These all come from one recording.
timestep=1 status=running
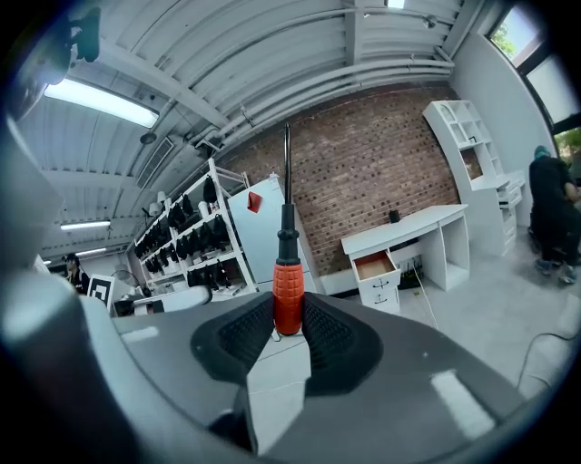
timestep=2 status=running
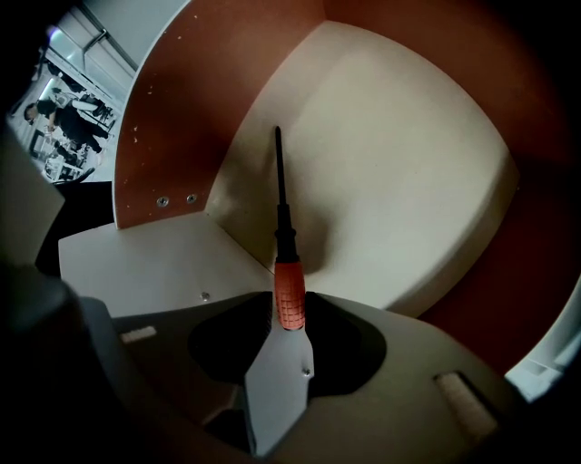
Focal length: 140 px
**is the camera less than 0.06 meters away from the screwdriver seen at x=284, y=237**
No

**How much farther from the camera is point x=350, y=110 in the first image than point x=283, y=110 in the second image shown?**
1.29 meters

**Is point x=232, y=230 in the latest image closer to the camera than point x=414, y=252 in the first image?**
Yes

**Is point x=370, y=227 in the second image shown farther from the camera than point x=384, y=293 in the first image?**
No

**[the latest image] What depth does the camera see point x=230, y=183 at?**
0.13 meters

